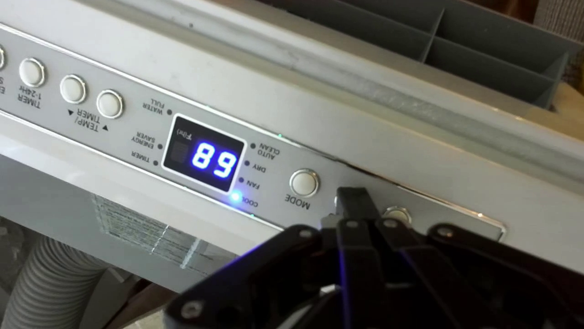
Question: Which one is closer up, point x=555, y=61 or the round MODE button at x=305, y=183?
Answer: The round MODE button at x=305, y=183

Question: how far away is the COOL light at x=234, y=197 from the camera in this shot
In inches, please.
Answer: 7.3 in

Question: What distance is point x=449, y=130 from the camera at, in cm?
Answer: 17.4 cm

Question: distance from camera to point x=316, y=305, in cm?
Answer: 9.1 cm

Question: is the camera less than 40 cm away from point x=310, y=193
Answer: Yes

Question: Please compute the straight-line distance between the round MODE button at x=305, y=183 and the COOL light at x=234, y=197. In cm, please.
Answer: 4.0 cm

